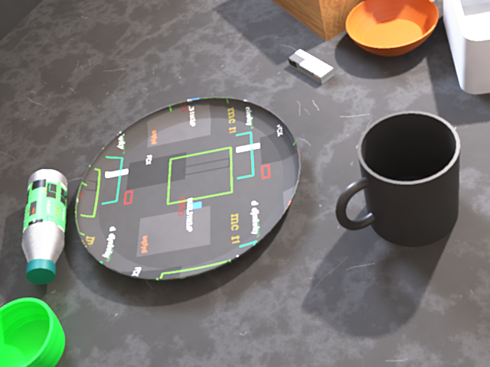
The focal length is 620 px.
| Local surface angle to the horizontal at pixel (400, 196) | 90° |
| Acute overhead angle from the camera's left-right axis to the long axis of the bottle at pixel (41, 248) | 81° |
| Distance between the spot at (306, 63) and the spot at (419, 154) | 23.4cm |
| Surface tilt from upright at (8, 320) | 8° |
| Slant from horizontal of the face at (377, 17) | 48° |
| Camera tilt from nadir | 42° |
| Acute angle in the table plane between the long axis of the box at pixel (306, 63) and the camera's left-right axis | 52° |
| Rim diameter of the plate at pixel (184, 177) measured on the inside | 26.6cm |
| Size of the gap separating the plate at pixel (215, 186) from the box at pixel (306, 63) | 8.3cm |
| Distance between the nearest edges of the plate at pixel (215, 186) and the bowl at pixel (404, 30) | 14.2cm |
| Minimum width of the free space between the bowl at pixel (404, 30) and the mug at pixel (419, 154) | 17.7cm |
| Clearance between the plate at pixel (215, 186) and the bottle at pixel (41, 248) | 1.3cm |
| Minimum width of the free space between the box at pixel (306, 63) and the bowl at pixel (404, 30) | 4.2cm |
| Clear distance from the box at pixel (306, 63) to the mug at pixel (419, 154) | 18.4cm |
